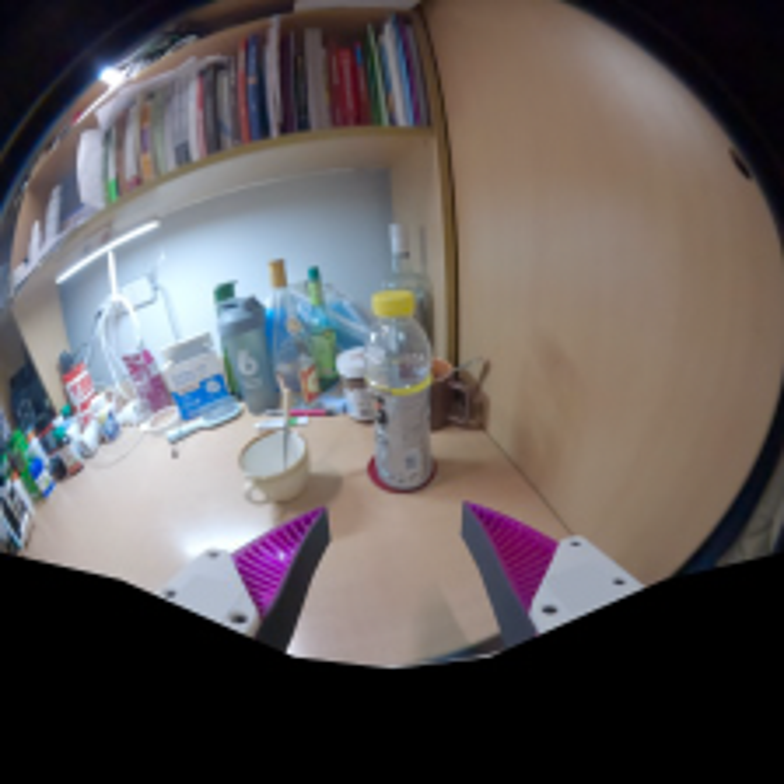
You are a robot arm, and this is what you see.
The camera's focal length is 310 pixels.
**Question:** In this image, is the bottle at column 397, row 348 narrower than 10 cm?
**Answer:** Yes.

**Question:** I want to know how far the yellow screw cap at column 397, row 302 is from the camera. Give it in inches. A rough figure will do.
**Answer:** 12

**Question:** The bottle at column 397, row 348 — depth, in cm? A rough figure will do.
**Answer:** 30

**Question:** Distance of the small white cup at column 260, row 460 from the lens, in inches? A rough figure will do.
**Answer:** 15

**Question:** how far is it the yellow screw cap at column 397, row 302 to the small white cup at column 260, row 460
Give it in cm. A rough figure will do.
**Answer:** 28

